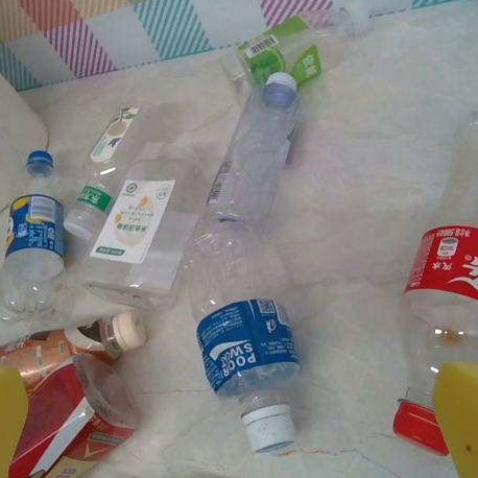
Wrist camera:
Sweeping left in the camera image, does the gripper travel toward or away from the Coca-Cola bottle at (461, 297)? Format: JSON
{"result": "away from"}
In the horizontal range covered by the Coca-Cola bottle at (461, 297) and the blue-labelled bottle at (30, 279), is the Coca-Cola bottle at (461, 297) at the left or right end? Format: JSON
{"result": "right"}
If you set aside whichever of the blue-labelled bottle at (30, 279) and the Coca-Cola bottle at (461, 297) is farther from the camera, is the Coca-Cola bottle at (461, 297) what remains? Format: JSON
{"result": "yes"}
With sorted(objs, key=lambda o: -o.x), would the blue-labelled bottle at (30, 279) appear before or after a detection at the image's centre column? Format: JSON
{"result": "after"}
